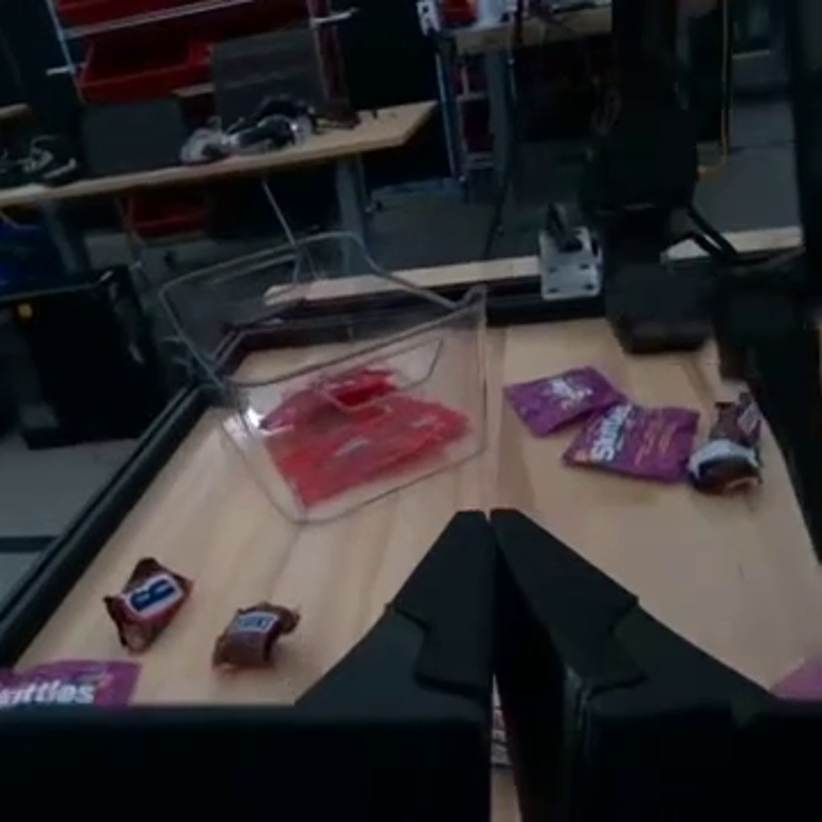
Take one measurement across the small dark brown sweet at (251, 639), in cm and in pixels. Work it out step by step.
Actual size ≈ 3.7 cm
Endpoints: (232, 668), (274, 606)
Size in the image = √((274 − 232)² + (668 − 606)²) = 75 px
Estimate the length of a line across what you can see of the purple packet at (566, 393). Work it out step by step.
Actual size ≈ 6.9 cm
Endpoints: (519, 414), (603, 377)
Size in the image = √((603 − 519)² + (414 − 377)²) = 92 px
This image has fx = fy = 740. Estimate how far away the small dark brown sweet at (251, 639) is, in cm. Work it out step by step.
Depth = focal length × actual size / size in the image = 740 × 3.7 / 75 = 36.5 cm
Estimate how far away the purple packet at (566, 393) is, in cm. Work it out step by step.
Depth = focal length × actual size / size in the image = 740 × 6.9 / 92 = 55.5 cm
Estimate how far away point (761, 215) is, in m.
3.107
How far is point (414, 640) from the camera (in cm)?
6.7
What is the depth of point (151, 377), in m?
2.388
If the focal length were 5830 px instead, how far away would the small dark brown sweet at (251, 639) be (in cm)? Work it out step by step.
Depth = focal length × actual size / size in the image = 5830 × 3.7 / 75 = 287.6 cm
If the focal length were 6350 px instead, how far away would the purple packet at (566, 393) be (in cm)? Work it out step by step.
Depth = focal length × actual size / size in the image = 6350 × 6.9 / 92 = 476.2 cm
